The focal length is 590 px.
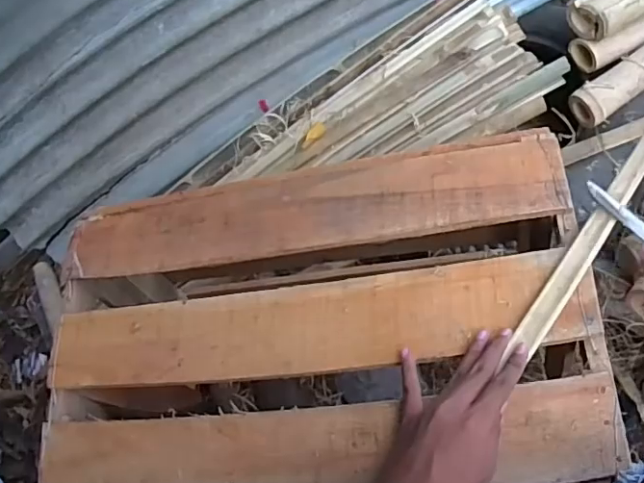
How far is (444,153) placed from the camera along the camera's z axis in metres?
0.578

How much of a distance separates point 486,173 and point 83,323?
1.520 feet

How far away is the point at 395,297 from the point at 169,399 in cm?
41.6

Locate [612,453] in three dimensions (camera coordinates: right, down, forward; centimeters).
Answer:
(21.1, 16.3, 38.6)

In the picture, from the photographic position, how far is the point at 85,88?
921 millimetres

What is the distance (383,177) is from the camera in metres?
0.578

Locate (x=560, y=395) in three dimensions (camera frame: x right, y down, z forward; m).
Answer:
(0.181, 0.122, 0.421)

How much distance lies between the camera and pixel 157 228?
656 mm

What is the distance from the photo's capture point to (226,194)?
646mm

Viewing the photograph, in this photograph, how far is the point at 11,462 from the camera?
3.488 feet

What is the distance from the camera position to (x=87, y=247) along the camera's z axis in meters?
0.684

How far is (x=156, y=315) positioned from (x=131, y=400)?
0.685 feet

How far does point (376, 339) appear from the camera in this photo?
0.504 m

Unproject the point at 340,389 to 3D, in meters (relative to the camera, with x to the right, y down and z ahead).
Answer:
(0.023, 0.222, 0.875)

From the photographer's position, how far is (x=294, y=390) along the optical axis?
2.893 ft
